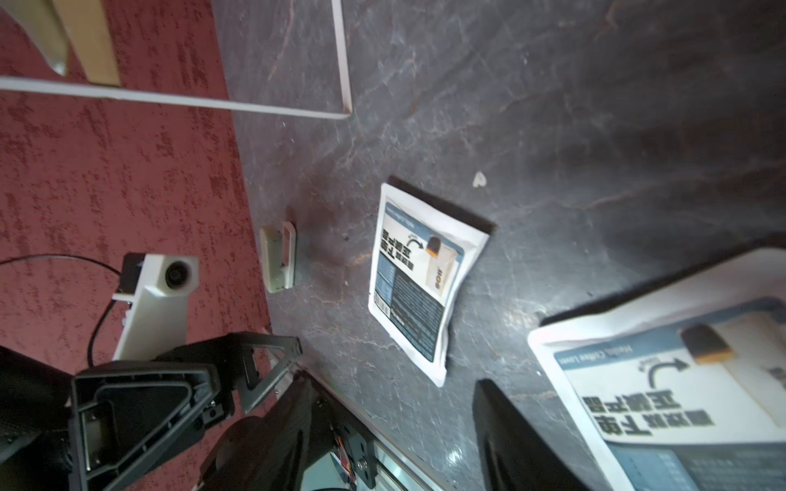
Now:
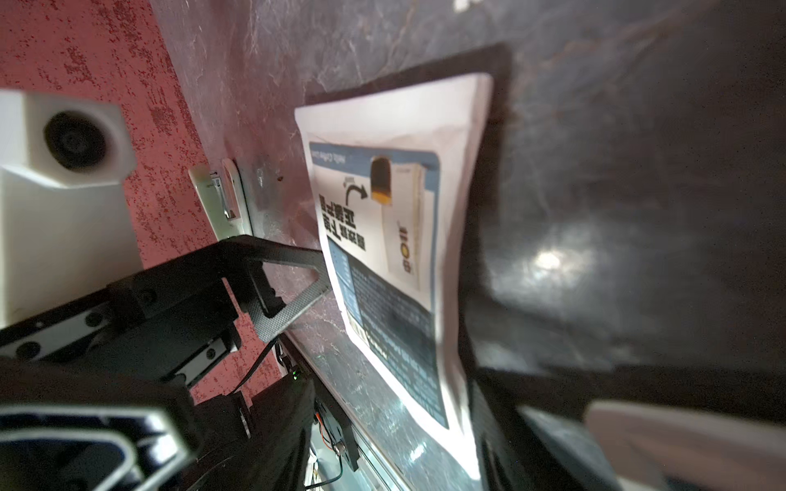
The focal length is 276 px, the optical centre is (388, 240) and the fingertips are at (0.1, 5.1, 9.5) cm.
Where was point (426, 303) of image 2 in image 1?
[443, 304]
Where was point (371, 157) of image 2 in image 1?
[431, 234]
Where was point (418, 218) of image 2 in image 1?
[448, 270]
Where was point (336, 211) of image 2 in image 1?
[396, 244]
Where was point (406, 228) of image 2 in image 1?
[442, 271]
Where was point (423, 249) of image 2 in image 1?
[447, 283]
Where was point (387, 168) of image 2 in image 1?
[438, 243]
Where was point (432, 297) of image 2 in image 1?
[445, 303]
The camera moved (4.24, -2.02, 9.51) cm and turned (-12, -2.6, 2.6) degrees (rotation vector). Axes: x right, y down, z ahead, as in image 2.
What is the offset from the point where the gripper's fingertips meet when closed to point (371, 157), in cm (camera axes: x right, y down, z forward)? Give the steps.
In image 1: (431, 234)
Lens distortion: small
Without the rotation = (431, 234) rotated by (12, 2.6, -2.6) degrees = (444, 172)
Shift in x = 444 − 371 = 73 px
Pixels from centre = 444 − 388 = 56 px
Depth = (focal length × move right − pixels from centre × move ahead) ÷ shift = (276 × 4.24 − 56 × 9.51) ÷ 73 = (1170.24 − 532.56) ÷ 73 = 637.68 ÷ 73 = 8.7 cm
Right of the camera = (x − centre x) × depth ÷ focal length = (371 − 388) × 8.7 ÷ 276 = -0.5 cm
Down from the camera = (y − centre y) × depth ÷ focal length = (157 − 240) × 8.7 ÷ 276 = -2.6 cm
From the fingertips = (right, down, depth) − fingertips = (-0.5, -2.6, 8.7) − (0.1, 5.1, 9.5) = (-0.6, -7.7, -0.8) cm
Would the fingertips close on that exact spot? no
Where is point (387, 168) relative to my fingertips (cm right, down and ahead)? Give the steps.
In image 1: (438, 243)
Lens distortion: small
Without the rotation = (438, 243) rotated by (12, 2.6, -2.6) degrees = (451, 182)
Shift in x = 451 − 387 = 64 px
Pixels from centre = 451 − 388 = 63 px
Depth = (focal length × move right − pixels from centre × move ahead) ÷ shift = (276 × 4.24 − 63 × 9.51) ÷ 64 = (1170.24 − 599.13) ÷ 64 = 571.11 ÷ 64 = 8.9 cm
Right of the camera = (x − centre x) × depth ÷ focal length = (387 − 388) × 8.9 ÷ 276 = 0.0 cm
Down from the camera = (y − centre y) × depth ÷ focal length = (168 − 240) × 8.9 ÷ 276 = -2.3 cm
From the fingertips = (right, down, depth) − fingertips = (0.0, -2.3, 8.9) − (0.1, 5.1, 9.5) = (-0.1, -7.4, -0.6) cm
Would the fingertips close on that exact spot? no
